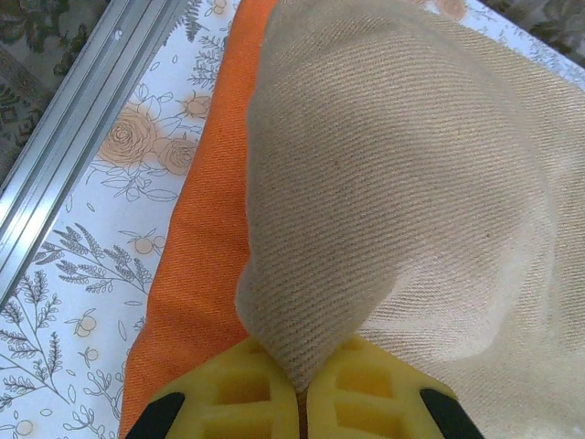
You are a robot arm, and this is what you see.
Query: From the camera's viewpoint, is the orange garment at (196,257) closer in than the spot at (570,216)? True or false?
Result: False.
